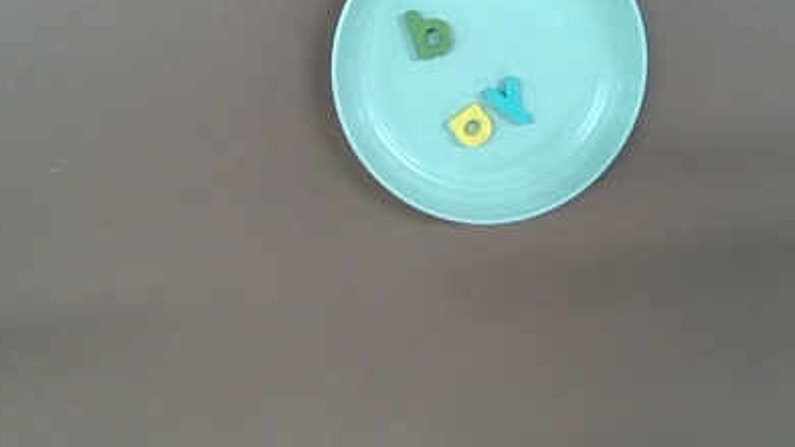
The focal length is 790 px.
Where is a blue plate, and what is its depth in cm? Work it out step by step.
Position in the image: (537, 5)
Edge pixels: (332, 65), (646, 65)
Size in pixels = 646 - 332 = 314 px
Actual size ~ 19.8 cm
Depth = focal length * actual size / size in pixels = 790 * 19.8 / 314 = 49.8 cm
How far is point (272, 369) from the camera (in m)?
0.56
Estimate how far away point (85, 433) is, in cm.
57.6
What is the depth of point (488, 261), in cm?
54.8
